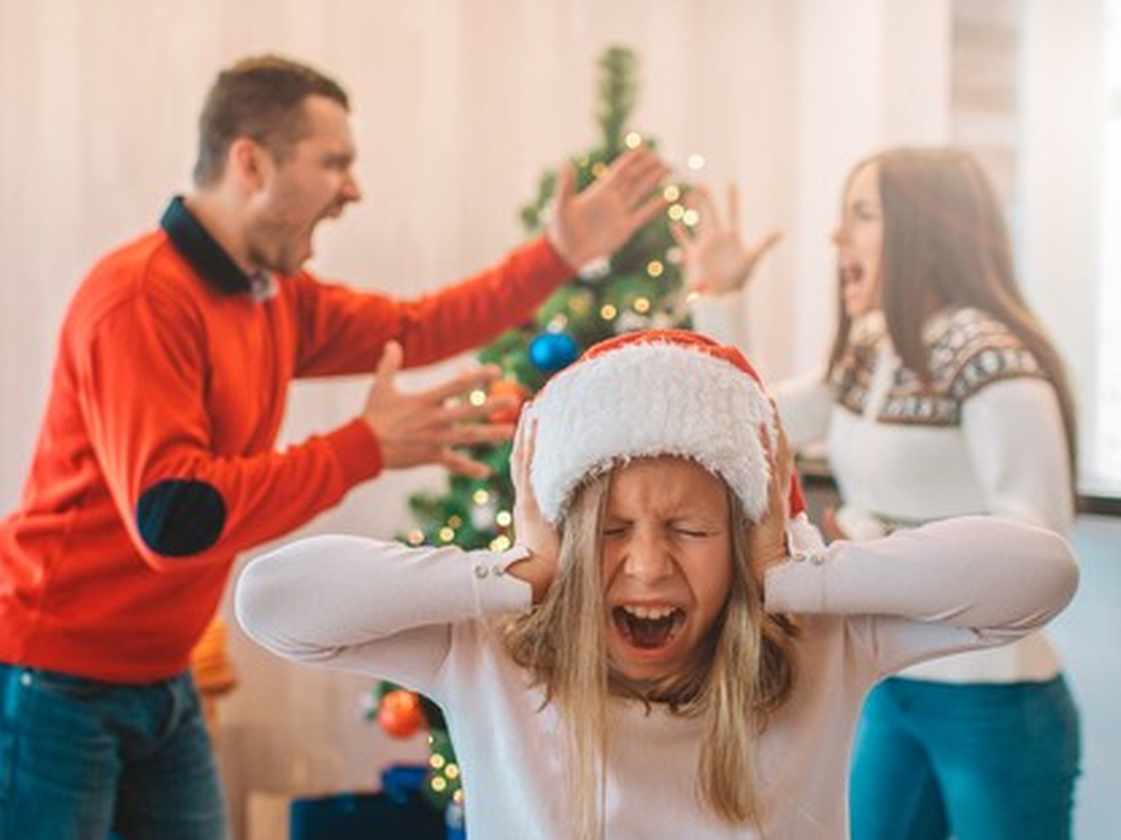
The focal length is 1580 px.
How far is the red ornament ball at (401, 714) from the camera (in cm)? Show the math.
Opposite edges: (401, 689), (401, 740)
Real span ~ 10.2 cm
Span in the image = 740 - 689 = 51 px
Distance = focal length * real span / span in the image = 1580 * 10.2 / 51 = 316.0 cm
